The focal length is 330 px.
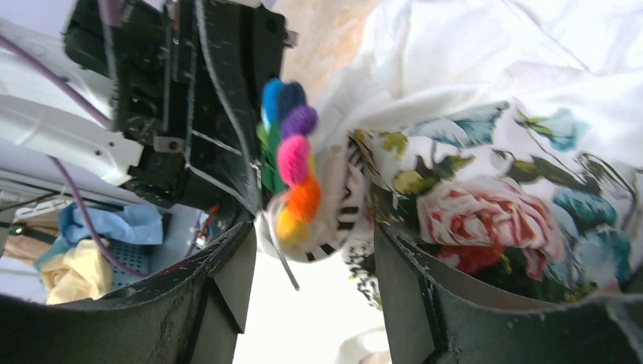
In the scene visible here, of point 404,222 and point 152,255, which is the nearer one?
point 404,222

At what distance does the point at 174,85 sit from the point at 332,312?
19.3cm

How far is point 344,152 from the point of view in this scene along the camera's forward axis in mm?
164

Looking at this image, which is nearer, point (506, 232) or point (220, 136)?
point (506, 232)

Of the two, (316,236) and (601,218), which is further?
(316,236)

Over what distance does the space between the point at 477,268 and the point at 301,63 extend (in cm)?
39.5

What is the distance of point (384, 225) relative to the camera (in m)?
0.14

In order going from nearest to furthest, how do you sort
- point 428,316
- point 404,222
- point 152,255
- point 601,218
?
1. point 428,316
2. point 601,218
3. point 404,222
4. point 152,255

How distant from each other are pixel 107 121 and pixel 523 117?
0.33 meters

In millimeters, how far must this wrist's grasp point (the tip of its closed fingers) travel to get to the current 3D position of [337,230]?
17

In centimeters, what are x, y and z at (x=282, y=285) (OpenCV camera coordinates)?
(-3.7, 9.6, 31.0)

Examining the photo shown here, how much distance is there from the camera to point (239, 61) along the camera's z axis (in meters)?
0.18

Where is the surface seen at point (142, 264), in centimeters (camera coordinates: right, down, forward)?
(-42.5, 18.9, 77.1)

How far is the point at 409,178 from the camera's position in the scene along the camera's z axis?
0.476ft

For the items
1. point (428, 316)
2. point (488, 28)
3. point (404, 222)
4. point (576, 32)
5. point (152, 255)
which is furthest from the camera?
point (152, 255)

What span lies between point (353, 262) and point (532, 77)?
0.15 meters

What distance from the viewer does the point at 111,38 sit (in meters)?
0.23

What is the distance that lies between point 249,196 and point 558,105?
0.15 meters

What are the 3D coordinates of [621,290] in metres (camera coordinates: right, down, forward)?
(0.113, 0.040, 0.123)

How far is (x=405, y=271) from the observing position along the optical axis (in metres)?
0.09

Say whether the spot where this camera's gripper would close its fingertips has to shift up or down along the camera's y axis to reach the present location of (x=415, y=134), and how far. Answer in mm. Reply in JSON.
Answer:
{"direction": "up", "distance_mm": 43}

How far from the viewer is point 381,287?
0.13 metres

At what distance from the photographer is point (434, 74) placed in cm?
23.4

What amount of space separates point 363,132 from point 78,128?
394mm

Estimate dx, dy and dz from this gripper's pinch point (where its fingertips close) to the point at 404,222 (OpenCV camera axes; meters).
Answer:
(0.043, -0.002, 0.007)

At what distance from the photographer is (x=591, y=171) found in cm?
12.8

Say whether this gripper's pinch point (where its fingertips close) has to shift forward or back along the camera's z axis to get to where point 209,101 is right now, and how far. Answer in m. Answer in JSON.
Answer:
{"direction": "forward", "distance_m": 0.049}
